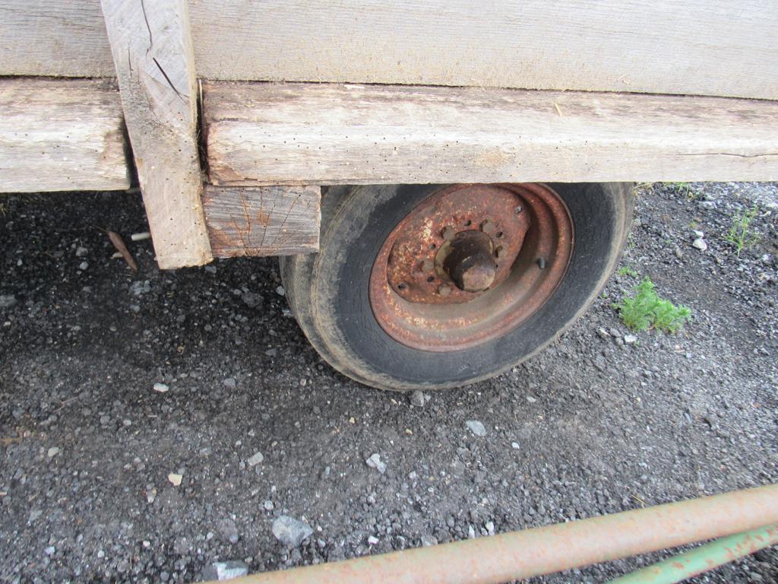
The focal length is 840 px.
Along its longest axis, the rusty steel wheel rim near (470, 264) measures 0.40 meters.
Based on the photo, the length of the rubber tire near (399, 363) is estimated at 0.57 meters.
The rubber tire near (399, 363) appears at a camera distance of 1.55 meters.
The longest side of the small green plant near (651, 310) is approximately 0.17 meters.
Of the small green plant near (651, 310) and the rusty steel wheel rim near (470, 264), the more remote from the camera is the small green plant.
